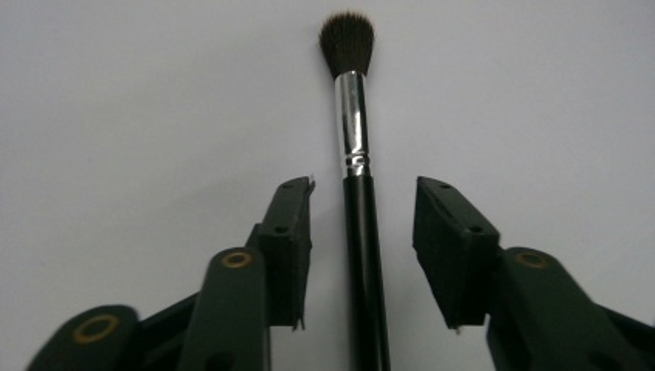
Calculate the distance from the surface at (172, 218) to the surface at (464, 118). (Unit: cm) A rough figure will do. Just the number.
13
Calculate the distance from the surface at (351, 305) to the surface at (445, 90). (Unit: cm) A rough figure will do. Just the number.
11
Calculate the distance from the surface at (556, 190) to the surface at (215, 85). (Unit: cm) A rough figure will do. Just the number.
16
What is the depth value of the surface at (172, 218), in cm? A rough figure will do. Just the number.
13
